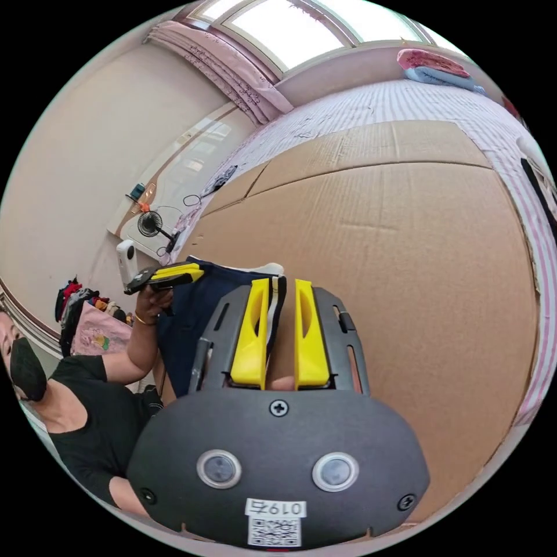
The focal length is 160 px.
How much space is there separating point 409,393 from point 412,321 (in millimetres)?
103

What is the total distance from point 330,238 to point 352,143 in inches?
18.33

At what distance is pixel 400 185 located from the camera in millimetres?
272

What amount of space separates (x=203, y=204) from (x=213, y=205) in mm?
687

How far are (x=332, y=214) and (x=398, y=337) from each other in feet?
1.007

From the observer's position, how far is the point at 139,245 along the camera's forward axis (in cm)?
187.9

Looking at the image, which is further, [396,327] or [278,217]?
[278,217]

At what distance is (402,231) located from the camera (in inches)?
9.56

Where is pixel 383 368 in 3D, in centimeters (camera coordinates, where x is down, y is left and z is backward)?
(12.1, -14.9, -19.1)

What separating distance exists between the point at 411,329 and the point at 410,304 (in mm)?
37

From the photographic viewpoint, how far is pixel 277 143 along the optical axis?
1265mm

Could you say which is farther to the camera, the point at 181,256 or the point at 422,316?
the point at 181,256

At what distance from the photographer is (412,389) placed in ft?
0.490

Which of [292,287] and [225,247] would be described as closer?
[292,287]

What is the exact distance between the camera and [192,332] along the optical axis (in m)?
0.491

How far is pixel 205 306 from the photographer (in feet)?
1.611

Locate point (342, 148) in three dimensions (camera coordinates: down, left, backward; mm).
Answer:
(-507, -234, -468)

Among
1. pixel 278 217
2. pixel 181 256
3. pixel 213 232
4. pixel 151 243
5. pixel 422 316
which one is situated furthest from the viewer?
pixel 151 243

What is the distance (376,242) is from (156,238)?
277.1 centimetres

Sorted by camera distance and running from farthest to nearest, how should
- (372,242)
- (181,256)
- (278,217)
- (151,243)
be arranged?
(151,243), (181,256), (278,217), (372,242)

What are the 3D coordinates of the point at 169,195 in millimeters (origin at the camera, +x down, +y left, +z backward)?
(-1420, 1792, -2066)

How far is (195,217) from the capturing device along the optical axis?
1.623 metres

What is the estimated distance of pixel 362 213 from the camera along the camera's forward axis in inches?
12.42
